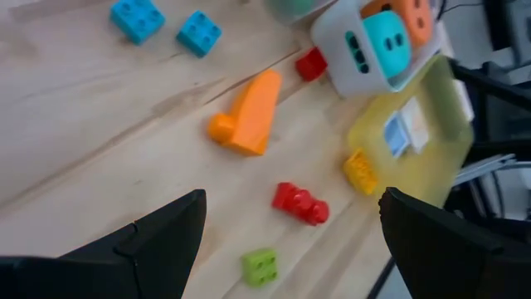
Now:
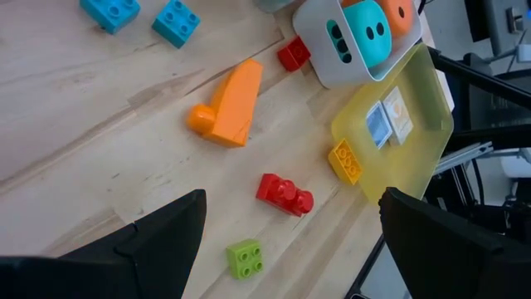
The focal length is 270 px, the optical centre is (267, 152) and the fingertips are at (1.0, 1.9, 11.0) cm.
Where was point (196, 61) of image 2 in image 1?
[216, 71]
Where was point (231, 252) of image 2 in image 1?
[246, 260]
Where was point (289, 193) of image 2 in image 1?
[305, 203]
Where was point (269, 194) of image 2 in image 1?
[285, 203]
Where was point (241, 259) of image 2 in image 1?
[257, 267]
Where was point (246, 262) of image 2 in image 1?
[261, 271]
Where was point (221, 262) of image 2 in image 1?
[237, 271]
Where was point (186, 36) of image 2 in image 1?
[208, 46]
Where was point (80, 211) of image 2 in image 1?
[105, 215]
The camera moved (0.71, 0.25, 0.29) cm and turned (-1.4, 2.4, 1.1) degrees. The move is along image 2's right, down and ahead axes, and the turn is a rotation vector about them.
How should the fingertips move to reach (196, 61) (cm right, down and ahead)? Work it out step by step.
Same point in image 1: (216, 71)
Lens distortion: small
Without the rotation = (216, 71) rotated by (1.4, -2.4, -1.1) degrees = (202, 64)
Shift in x = 202 − 196 = 6 px, too small to triangulate
Depth ≈ 28.5 cm
Right of the camera = (x − centre x) × depth ÷ focal length = (196 − 267) × 28.5 ÷ 270 = -7.5 cm
Down from the camera = (y − centre y) × depth ÷ focal length = (61 − 152) × 28.5 ÷ 270 = -9.6 cm
From the fingertips = (right, down, depth) − fingertips = (-7.5, -9.6, 28.5) − (1.0, 1.9, 11.0) = (-8.5, -11.5, 17.5) cm
Between the fingers? no
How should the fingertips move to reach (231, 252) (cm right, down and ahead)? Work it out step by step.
Same point in image 1: (246, 260)
Lens distortion: small
Without the rotation = (246, 260) rotated by (1.4, -2.4, -1.1) degrees = (237, 253)
Shift in x = 237 − 231 = 6 px, too small to triangulate
Depth ≈ 28.4 cm
Right of the camera = (x − centre x) × depth ÷ focal length = (231 − 267) × 28.4 ÷ 270 = -3.8 cm
Down from the camera = (y − centre y) × depth ÷ focal length = (252 − 152) × 28.4 ÷ 270 = 10.5 cm
From the fingertips = (right, down, depth) − fingertips = (-3.8, 10.5, 28.4) − (1.0, 1.9, 11.0) = (-4.8, 8.6, 17.4) cm
Between the fingers? no
